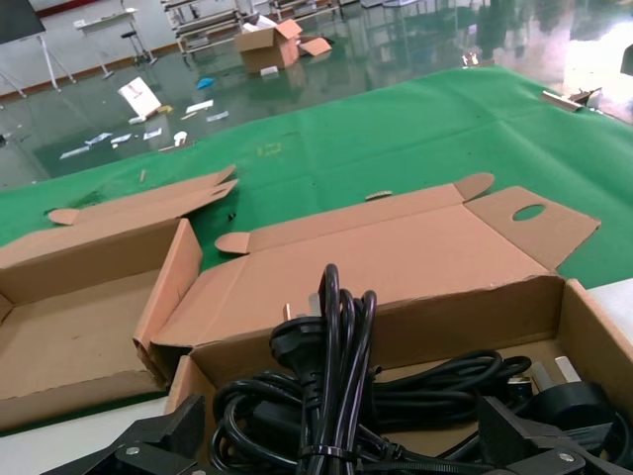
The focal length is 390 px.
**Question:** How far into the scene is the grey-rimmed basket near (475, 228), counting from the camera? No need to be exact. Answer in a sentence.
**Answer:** I can't spot any grey-rimmed basket.

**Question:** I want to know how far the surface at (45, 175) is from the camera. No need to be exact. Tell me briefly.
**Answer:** Estimated at 121 in.

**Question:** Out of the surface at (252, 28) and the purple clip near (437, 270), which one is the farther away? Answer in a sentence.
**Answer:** I can't find the purple clip in this picture.

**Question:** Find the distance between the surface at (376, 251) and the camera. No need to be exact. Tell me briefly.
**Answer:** Roughly 13 in from the viewpoint.

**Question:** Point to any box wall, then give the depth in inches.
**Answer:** (446, 315), 10 in

